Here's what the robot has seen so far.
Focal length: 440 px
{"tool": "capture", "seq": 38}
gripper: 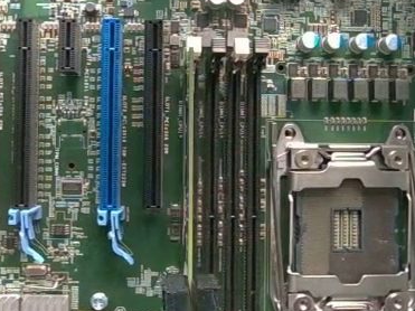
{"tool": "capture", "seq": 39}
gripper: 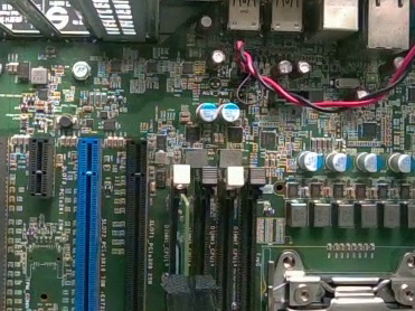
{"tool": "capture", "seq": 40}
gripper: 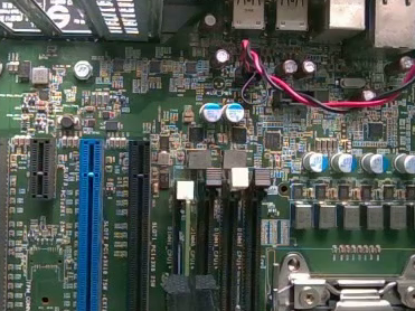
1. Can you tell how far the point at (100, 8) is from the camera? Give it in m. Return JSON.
{"result_m": 0.138}
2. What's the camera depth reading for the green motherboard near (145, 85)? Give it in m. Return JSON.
{"result_m": 0.191}
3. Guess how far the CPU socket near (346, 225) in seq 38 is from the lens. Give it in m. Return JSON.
{"result_m": 0.228}
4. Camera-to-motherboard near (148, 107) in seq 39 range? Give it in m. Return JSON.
{"result_m": 0.194}
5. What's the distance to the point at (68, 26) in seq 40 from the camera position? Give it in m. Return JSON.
{"result_m": 0.184}
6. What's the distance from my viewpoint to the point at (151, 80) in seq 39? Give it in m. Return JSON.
{"result_m": 0.194}
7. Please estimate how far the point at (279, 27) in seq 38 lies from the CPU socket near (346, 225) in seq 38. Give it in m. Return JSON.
{"result_m": 0.104}
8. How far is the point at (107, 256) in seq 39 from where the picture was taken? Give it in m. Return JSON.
{"result_m": 0.195}
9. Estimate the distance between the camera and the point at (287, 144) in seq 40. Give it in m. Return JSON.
{"result_m": 0.200}
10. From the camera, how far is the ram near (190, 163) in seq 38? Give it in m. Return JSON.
{"result_m": 0.218}
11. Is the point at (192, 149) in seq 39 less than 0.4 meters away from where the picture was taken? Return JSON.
{"result": true}
